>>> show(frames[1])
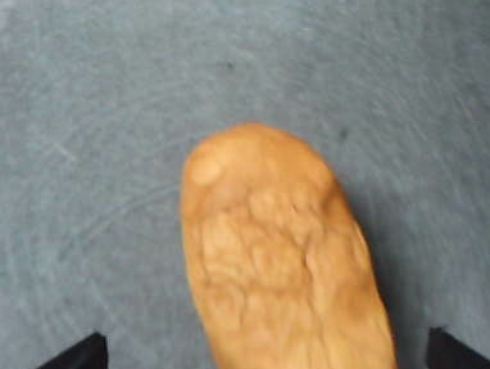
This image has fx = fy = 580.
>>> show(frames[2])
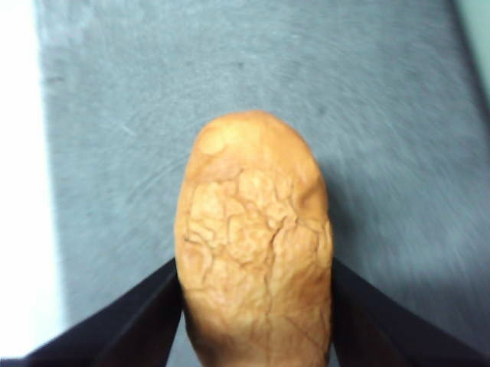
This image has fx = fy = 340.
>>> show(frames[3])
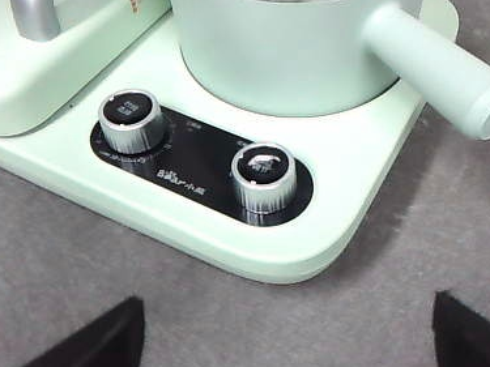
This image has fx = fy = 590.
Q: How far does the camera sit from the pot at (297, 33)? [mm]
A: 298 mm
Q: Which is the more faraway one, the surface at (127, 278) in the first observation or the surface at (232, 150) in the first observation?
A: the surface at (127, 278) in the first observation
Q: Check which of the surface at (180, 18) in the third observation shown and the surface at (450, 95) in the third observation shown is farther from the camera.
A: the surface at (180, 18) in the third observation shown
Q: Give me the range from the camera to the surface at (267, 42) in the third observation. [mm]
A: 307 mm
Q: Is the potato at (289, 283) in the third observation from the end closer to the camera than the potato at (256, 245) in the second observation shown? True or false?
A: false
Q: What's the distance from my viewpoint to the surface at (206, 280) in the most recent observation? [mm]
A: 347 mm
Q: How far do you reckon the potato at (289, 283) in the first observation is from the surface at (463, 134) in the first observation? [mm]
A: 100 mm
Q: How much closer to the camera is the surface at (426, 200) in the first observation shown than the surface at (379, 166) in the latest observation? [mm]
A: 120 mm
